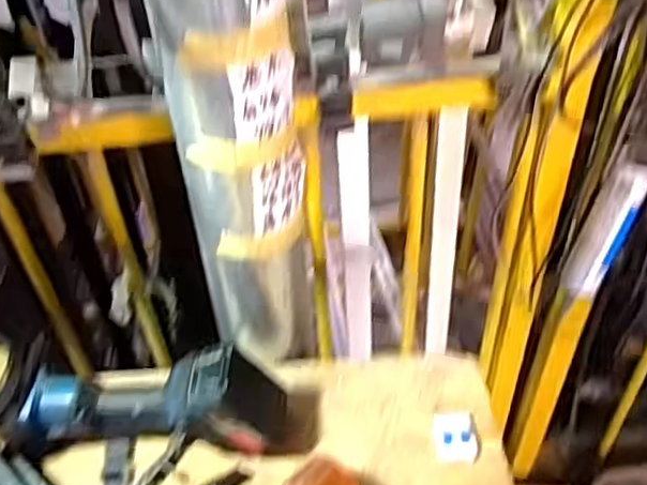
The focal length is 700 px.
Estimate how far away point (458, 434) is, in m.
0.735
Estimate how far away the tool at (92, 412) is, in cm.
75.2
